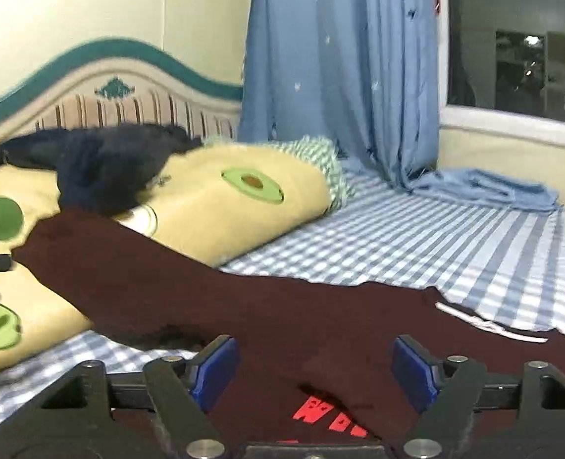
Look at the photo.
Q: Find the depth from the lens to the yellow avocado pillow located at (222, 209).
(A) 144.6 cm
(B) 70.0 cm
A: (B) 70.0 cm
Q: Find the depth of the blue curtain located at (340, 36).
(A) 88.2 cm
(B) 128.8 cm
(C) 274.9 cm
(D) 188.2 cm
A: (B) 128.8 cm
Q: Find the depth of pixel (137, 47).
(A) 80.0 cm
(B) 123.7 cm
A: (B) 123.7 cm
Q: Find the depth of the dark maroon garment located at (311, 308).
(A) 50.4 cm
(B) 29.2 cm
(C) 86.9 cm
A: (A) 50.4 cm
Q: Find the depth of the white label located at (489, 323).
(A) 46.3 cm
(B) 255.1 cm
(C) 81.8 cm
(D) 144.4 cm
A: (A) 46.3 cm
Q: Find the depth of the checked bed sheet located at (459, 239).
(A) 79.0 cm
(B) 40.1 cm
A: (A) 79.0 cm
